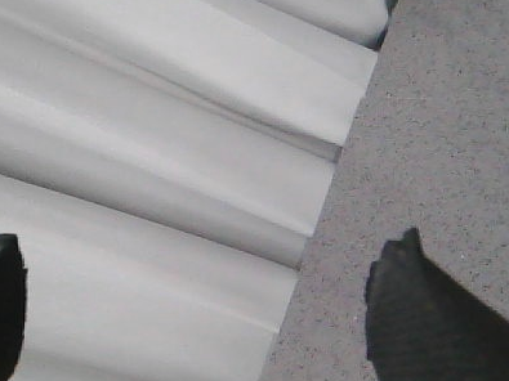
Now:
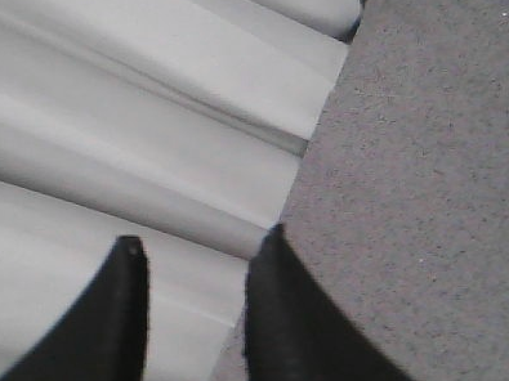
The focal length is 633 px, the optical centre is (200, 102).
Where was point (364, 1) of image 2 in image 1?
[390, 10]
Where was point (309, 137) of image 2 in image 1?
[343, 143]
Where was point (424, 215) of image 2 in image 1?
[462, 212]
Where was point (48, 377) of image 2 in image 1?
on the gripper
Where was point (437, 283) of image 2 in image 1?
[479, 278]
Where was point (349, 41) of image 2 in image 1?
[378, 48]
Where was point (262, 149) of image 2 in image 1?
[296, 156]
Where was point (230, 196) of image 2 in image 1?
[267, 201]
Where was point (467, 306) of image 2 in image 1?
out of view
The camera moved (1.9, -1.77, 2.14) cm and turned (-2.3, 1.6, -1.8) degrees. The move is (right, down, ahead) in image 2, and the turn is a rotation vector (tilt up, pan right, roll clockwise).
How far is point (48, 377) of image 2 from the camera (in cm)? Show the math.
Match in image 1: it moves with the camera, so can't triangulate
Depth by eye ≈ 7.0 cm
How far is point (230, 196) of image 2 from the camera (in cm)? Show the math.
Match in image 1: (267, 201)
Lens distortion: small
Without the rotation = (267, 201) rotated by (2.3, -1.6, 1.8) degrees = (246, 177)
Shift in y = 177 - 196 = -19 px
Pixels from centre = 177 - 102 = 75 px
Depth = (focal length × move down - pixels from centre × move ahead) / shift = (633 × (-1.77) - 75 × 2.14) / (-19) = (-1120.41 - 160.5) / (-19) = -1280.91 / (-19) = 67.4 cm
